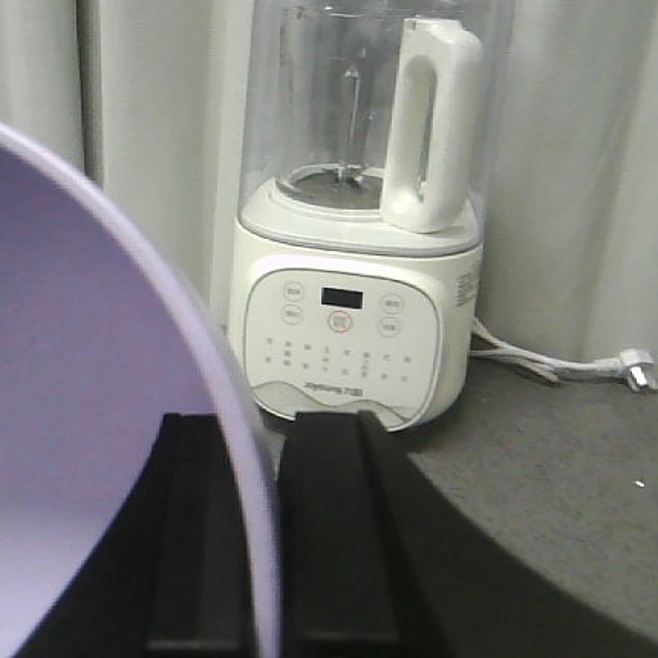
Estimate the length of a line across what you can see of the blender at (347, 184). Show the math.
Actual size ≈ 19.3 cm
Opposite edges: (240, 174), (482, 198)
Apparent size = √((482 − 240)² + (198 − 174)²) = 243 px
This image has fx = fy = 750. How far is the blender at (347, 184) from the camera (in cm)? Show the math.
Depth = focal length × actual size / apparent size = 750 × 19.3 / 243 = 59.6 cm
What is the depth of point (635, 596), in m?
0.47
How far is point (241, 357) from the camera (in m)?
0.59
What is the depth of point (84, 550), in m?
0.15
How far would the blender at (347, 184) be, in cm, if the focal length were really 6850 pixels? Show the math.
Depth = focal length × actual size / apparent size = 6850 × 19.3 / 243 = 544.1 cm
